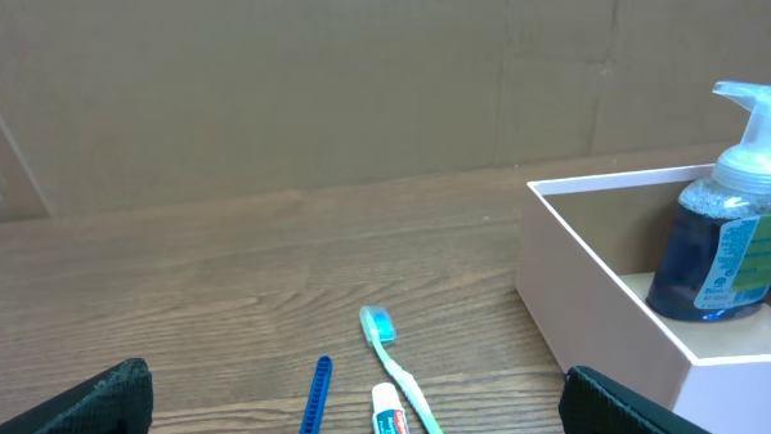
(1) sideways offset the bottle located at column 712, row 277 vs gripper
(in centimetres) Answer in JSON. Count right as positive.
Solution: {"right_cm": 25.1}
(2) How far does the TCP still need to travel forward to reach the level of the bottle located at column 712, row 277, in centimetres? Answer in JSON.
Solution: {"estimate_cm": 18.1}
